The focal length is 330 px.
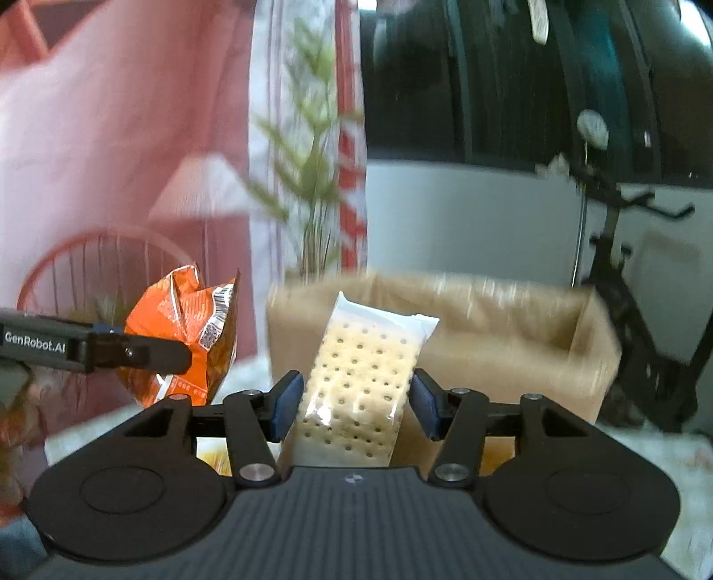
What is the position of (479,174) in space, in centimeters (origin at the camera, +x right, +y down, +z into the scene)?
(51.9, -50.2, 124.8)

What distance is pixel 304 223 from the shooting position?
0.777m

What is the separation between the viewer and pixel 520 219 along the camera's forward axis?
1310 mm

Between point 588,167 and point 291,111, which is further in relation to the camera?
point 588,167

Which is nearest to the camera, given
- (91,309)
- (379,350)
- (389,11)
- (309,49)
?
(379,350)

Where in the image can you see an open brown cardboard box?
(490, 340)

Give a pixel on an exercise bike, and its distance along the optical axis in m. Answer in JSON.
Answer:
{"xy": [623, 286], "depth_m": 0.920}

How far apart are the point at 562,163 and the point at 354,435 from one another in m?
1.712

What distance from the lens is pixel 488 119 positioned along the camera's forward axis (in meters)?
1.349

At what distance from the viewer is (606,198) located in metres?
0.829

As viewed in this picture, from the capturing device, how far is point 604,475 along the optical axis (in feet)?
0.144

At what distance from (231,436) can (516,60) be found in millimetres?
1999

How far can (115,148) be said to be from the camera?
0.423 meters

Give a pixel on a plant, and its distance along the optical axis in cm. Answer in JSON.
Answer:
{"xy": [312, 178], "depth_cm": 77.1}

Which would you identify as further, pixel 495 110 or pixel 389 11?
pixel 495 110

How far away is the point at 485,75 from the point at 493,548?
1.824m

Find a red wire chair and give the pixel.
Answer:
(89, 267)

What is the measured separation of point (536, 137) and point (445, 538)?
1.822 metres

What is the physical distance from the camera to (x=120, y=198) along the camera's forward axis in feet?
1.486

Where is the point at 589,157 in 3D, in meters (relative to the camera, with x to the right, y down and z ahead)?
(1.201, -0.707, 1.276)

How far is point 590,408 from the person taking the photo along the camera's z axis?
14.2 cm
